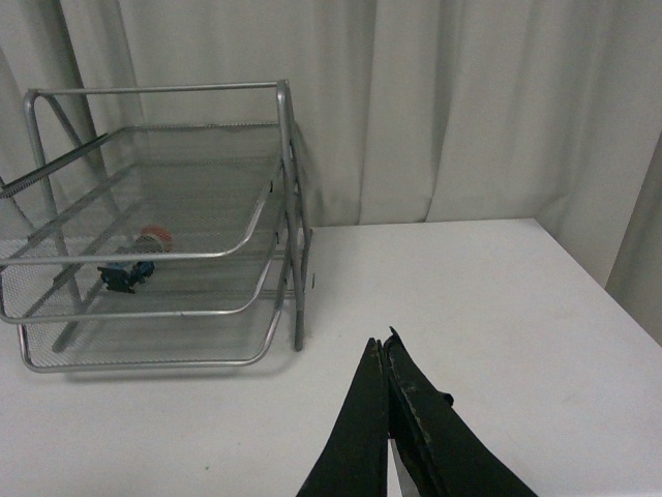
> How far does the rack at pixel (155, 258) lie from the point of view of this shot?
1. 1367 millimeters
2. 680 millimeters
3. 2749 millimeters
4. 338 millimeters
4
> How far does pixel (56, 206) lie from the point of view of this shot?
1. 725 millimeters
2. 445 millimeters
2
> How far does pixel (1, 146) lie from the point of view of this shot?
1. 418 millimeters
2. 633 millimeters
2
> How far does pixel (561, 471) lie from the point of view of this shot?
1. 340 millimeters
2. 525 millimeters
1
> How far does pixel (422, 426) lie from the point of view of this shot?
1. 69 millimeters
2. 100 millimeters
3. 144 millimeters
1
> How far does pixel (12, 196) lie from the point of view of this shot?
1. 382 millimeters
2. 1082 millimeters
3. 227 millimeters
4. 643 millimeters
1
